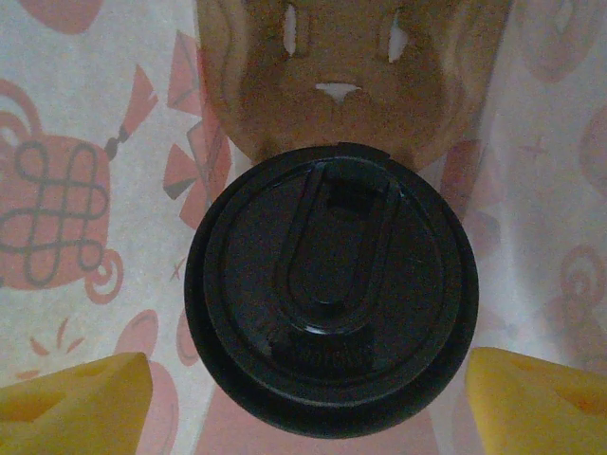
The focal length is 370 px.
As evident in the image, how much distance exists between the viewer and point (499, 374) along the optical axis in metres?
0.079

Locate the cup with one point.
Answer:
(332, 284)

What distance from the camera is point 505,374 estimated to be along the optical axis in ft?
0.253

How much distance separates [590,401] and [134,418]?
0.319 feet

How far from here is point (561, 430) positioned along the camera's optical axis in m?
0.061

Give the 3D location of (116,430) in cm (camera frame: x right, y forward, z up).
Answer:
(-4.0, 7.9, -4.4)

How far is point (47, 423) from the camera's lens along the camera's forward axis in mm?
61

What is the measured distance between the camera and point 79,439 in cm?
6.7

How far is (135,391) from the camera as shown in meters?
0.087

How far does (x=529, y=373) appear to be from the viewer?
0.075 m

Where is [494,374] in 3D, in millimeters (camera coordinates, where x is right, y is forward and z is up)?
(42, 81, -32)

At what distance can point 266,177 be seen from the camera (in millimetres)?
121
